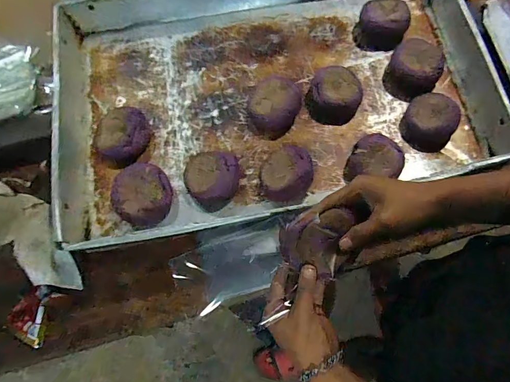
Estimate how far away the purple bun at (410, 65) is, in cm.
57.2
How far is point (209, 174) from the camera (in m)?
0.492
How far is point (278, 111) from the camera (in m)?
0.526
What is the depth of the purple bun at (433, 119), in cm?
54.3
